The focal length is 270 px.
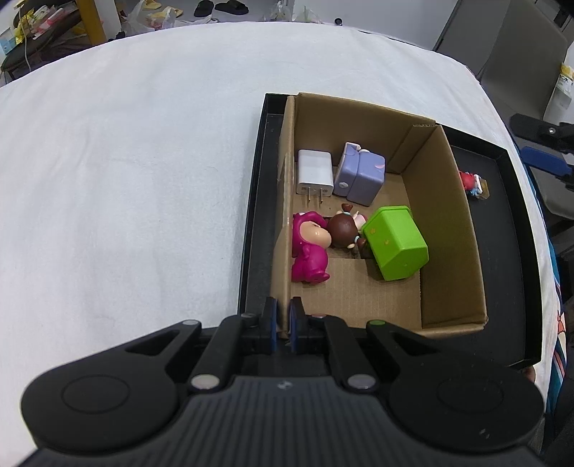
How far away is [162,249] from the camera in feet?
0.90

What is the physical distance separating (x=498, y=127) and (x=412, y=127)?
41.0 centimetres

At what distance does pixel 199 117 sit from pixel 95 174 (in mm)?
172

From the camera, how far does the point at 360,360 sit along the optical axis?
0.07 metres

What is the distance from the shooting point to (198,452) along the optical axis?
3.5 cm

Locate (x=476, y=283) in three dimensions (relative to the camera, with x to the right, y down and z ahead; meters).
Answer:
(0.158, 0.039, 0.173)

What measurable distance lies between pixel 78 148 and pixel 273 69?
35.4 centimetres

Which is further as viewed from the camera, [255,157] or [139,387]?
[255,157]

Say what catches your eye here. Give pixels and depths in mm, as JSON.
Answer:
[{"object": "box", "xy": [463, 230], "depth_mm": 196}]

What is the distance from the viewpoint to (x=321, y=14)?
4.792 ft

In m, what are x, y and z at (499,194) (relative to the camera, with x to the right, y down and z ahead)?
(0.362, -0.069, 0.329)

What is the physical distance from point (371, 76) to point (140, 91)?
41.6 cm

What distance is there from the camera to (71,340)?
0.22m

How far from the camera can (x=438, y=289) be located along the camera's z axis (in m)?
0.22

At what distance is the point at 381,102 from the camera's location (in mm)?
389

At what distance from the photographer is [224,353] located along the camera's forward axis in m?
0.07

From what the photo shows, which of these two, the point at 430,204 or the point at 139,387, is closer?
the point at 139,387

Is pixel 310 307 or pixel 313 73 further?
pixel 313 73
